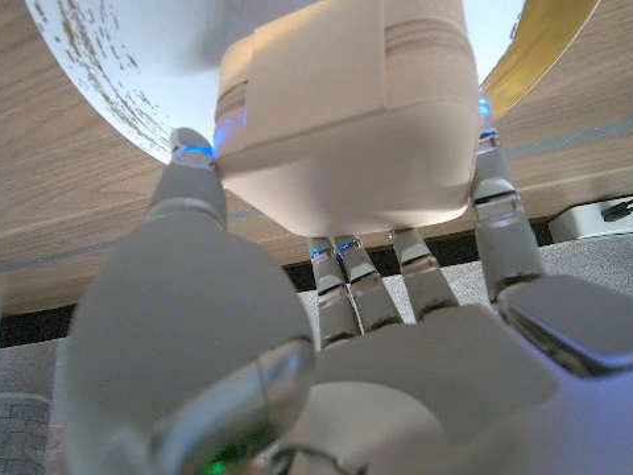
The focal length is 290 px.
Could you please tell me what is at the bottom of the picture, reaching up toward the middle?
A grey robotic hand
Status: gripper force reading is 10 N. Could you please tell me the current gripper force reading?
10 N
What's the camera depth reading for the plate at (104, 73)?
151 mm
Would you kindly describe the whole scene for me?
A grey robotic hand with small blue lights on its fingers is reaching toward a pale, rounded box-like object. Behind the object is a white, round dish-like item with a gold-coloured edge, set against a wood-grain surface. A grey carpet-like area and a white item are visible further back.
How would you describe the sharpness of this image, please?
Somewhat soft and grainy
